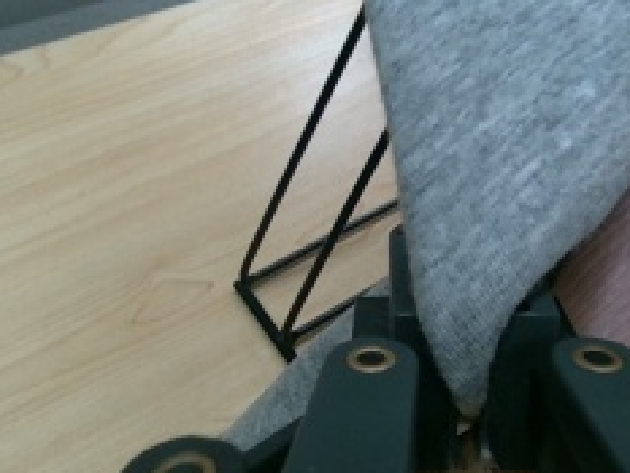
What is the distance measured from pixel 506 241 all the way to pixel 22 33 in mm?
1488

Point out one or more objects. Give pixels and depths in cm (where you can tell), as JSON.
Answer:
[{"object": "grey hat", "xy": [520, 85], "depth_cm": 7.9}, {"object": "stand", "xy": [336, 236]}]

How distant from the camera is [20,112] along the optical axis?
296mm

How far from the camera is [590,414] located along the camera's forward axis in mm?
58

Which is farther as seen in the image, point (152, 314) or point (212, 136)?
point (212, 136)

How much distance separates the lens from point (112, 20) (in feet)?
4.500

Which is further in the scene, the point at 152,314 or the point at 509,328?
the point at 152,314

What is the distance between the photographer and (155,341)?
218mm

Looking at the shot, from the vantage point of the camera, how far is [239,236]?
0.813ft

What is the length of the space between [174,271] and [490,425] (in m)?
0.177

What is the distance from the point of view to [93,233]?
24.9 cm

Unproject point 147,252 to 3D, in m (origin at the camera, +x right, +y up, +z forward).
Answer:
(-0.066, -0.006, 0.243)

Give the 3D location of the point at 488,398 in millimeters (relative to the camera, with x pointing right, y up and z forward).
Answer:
(24, -23, 80)

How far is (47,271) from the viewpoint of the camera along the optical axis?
23.8 cm

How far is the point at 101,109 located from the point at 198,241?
99 millimetres

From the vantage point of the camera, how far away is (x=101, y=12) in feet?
4.564

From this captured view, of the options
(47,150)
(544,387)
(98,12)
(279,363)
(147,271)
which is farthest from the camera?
(98,12)
